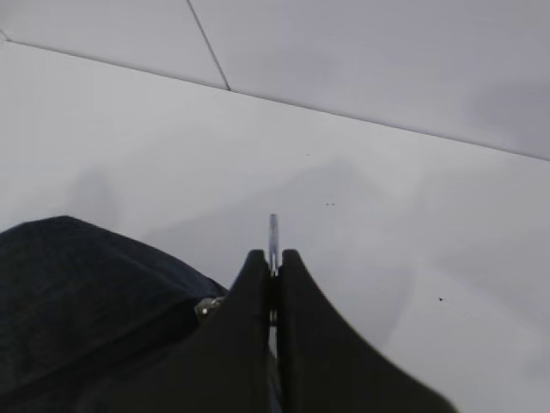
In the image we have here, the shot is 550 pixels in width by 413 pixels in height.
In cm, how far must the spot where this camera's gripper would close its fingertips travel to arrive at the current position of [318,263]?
17.4

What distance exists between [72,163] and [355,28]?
29.6 centimetres

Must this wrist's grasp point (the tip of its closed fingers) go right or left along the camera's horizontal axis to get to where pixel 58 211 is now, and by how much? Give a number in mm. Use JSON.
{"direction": "left", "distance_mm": 196}

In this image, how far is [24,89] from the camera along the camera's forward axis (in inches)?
20.47

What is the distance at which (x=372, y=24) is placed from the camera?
0.917ft

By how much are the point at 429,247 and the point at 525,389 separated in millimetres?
93

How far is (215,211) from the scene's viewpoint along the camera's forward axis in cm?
33.8

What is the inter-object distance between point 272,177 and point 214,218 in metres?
0.06

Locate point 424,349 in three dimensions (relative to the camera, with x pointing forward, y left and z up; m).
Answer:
(0.244, -0.085, -0.091)

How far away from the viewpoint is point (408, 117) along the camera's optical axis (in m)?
0.34

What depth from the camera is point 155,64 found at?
1.520 ft

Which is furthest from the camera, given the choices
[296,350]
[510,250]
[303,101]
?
[303,101]

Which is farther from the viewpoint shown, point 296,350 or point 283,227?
point 283,227

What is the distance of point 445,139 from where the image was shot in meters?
0.33

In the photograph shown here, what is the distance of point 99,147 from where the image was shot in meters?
0.42

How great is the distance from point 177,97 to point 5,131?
0.21 meters

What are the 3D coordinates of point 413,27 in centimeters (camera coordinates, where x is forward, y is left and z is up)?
(26.6, -8.6, 10.2)

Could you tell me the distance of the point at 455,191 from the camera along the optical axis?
11.75 inches

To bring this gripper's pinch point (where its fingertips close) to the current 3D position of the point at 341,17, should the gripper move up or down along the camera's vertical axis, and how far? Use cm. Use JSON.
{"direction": "up", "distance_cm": 14.3}

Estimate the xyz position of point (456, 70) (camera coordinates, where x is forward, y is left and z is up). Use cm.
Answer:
(27.6, -11.7, 7.8)

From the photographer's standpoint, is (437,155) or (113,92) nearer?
(437,155)

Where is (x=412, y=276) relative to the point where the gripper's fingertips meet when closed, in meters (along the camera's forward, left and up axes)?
(0.149, -0.088, -0.029)

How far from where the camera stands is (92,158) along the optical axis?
1.357 feet

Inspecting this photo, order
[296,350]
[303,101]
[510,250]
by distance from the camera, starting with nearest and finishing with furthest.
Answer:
[296,350] < [510,250] < [303,101]

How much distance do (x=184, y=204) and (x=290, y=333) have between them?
284mm

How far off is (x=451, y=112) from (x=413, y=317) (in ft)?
0.49

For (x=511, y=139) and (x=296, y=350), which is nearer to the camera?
(x=296, y=350)
